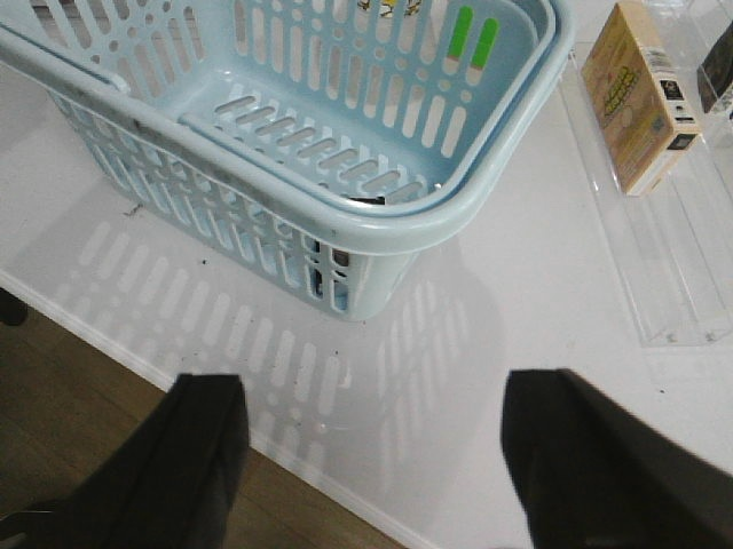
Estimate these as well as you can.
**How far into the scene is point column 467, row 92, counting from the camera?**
42.0 cm

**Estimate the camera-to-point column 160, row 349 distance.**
40.1 cm

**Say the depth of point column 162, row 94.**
48.0 cm

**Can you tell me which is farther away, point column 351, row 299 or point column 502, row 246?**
Point column 502, row 246

